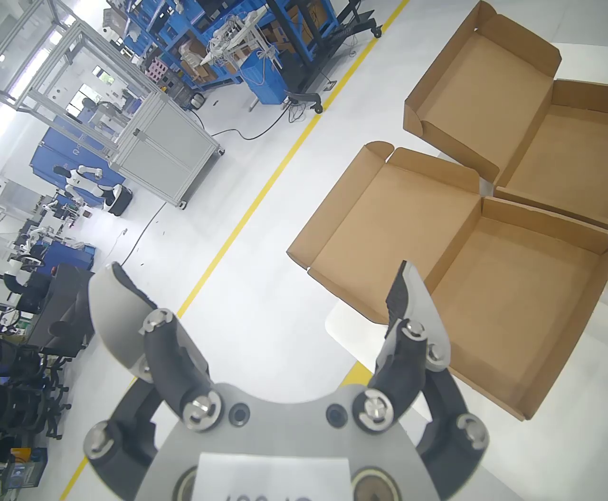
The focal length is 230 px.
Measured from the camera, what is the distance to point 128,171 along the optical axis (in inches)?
85.31

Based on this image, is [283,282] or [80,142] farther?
[80,142]

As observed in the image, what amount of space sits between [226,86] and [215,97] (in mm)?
271

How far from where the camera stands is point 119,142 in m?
2.05

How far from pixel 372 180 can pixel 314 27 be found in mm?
2331

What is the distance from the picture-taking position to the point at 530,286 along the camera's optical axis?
370 mm

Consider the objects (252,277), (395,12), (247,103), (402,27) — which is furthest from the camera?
(247,103)

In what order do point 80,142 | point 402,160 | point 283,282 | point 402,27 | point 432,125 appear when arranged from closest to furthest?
point 432,125
point 402,160
point 283,282
point 402,27
point 80,142

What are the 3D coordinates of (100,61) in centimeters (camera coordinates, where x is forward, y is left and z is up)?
(179.7, 163.1, 167.8)

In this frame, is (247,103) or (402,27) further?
(247,103)

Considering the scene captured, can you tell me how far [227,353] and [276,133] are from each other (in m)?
2.00

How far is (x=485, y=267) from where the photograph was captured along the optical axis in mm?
417

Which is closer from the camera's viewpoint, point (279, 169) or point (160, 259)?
point (279, 169)

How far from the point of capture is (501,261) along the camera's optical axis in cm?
40.7

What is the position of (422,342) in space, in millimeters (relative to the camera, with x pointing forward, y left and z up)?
(80, -48, -32)

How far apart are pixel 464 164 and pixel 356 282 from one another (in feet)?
1.01

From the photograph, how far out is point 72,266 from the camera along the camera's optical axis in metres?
2.53

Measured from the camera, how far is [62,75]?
1659 mm

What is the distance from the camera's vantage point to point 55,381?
2367mm

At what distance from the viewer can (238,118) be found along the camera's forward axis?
9.519 ft

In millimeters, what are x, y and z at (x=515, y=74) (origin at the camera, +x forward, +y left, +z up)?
(421, -479, 376)

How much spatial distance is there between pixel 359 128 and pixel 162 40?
149.51 inches

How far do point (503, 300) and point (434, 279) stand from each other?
0.385ft
